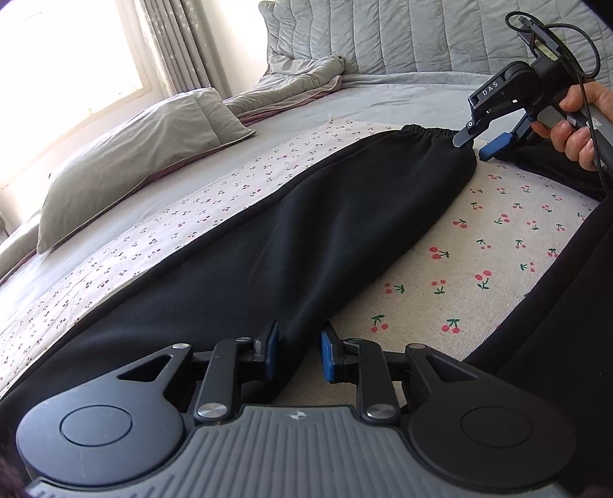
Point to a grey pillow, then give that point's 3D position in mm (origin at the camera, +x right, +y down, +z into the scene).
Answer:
(145, 153), at (-382, -277, 606)

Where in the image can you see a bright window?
[57, 57]

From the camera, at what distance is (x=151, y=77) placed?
1.71 m

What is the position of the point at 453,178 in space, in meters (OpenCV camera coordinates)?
(0.154, -0.085, 0.246)

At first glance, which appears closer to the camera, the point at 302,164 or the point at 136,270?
the point at 136,270

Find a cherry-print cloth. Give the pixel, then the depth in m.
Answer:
(478,249), 0.183 m

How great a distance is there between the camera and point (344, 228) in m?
0.21

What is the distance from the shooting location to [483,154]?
0.947 feet

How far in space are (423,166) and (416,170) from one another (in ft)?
0.04

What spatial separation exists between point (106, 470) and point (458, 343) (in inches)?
6.29

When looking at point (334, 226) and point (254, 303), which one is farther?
point (334, 226)

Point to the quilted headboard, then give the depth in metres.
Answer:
[421,34], 0.677 metres

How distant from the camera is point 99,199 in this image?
57.7cm

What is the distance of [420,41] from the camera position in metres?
0.70

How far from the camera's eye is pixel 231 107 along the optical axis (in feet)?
2.84

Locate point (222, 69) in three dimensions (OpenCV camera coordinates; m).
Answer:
(-0.645, -1.637, 1.948)

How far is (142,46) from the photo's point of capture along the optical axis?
1530mm

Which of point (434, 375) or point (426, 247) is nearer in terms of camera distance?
point (434, 375)

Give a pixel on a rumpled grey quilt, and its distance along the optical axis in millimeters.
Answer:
(299,80), 952 millimeters

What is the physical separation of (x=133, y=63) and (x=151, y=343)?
2463 mm

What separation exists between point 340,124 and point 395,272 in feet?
1.54

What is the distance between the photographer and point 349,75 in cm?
100.0
